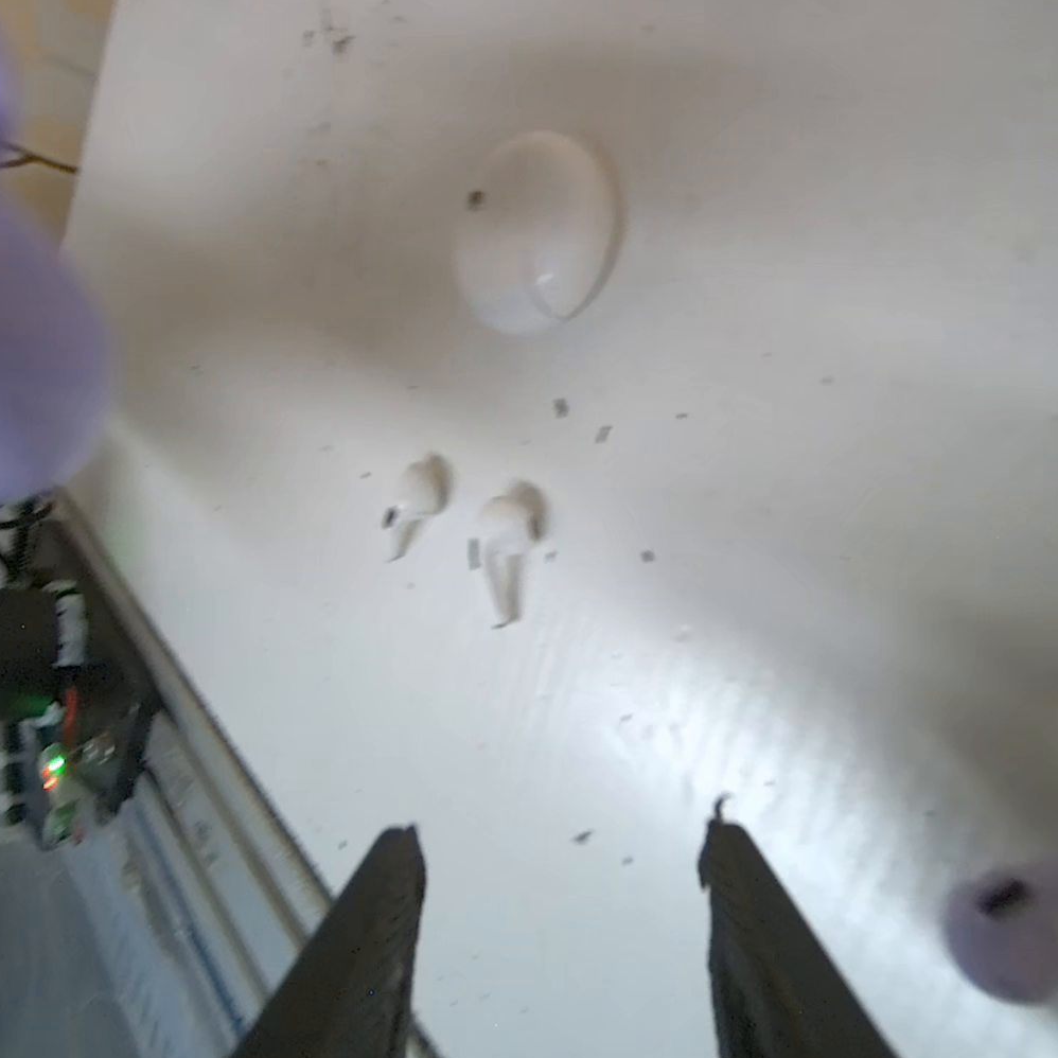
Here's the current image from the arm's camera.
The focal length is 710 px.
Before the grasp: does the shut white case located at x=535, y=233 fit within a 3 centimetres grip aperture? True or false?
False
